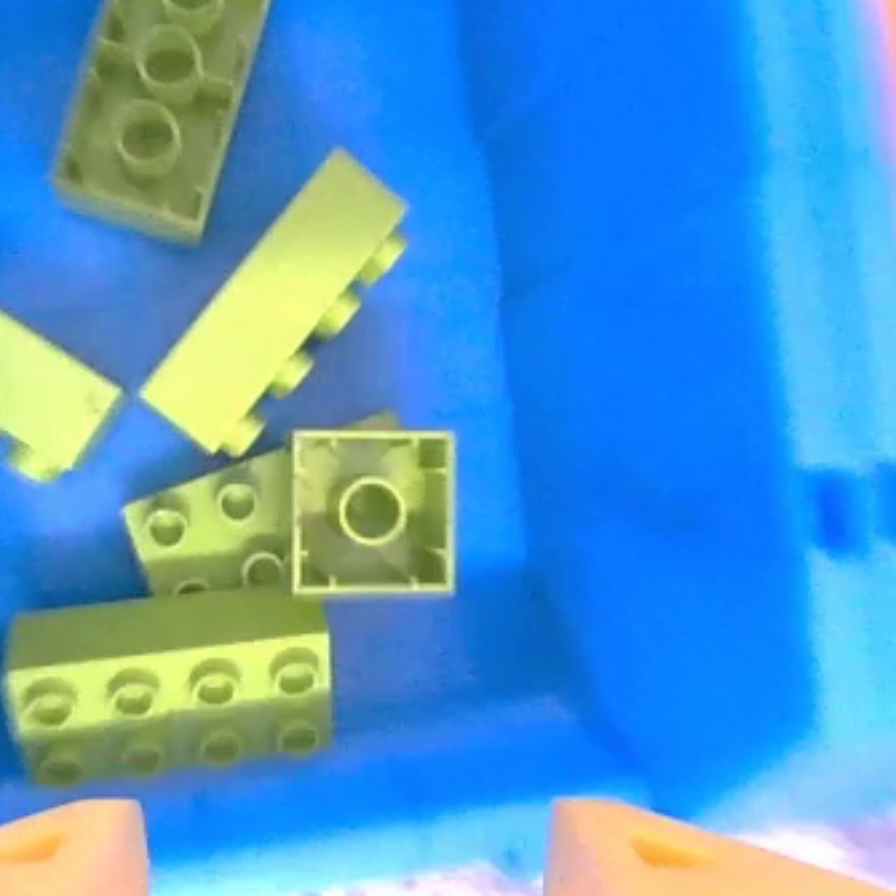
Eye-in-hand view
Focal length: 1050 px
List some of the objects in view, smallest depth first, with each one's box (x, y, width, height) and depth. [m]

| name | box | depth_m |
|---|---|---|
| green toy brick | [0, 588, 332, 198] | 0.204 |
| green toy brick | [142, 150, 265, 307] | 0.210 |
| green toy brick | [292, 431, 163, 165] | 0.215 |
| green toy brick | [123, 412, 273, 182] | 0.228 |

